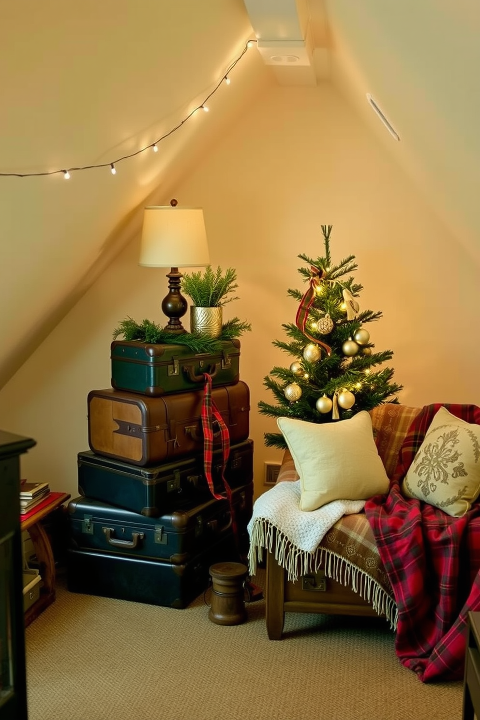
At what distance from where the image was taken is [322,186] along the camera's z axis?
3.96 meters

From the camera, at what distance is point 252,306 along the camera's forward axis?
407cm

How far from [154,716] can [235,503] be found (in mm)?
1297

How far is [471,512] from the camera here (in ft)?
8.95

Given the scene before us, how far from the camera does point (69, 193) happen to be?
2.57 m

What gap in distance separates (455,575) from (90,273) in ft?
7.34

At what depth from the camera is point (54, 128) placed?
2.12 metres

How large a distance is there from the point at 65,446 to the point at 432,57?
2.93 metres

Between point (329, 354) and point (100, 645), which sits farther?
point (329, 354)

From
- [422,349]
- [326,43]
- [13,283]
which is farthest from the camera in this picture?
[422,349]

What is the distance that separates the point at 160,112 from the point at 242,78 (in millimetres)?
731

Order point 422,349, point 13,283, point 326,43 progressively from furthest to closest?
point 422,349, point 326,43, point 13,283

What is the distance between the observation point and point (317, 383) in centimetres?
343

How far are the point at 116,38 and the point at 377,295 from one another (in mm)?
2248

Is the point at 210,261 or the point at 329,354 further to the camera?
the point at 210,261

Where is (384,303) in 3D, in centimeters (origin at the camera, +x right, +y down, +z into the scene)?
(76, -30, 396)

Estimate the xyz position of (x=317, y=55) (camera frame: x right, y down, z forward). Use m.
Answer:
(0.35, -1.39, 3.44)

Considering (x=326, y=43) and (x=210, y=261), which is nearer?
(x=326, y=43)

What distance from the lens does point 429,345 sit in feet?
12.9

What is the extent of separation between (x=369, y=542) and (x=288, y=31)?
1.90 metres

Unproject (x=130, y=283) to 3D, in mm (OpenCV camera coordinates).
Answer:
(-593, -415, 4074)

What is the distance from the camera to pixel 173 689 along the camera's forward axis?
8.27 feet

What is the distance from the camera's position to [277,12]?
2.59m
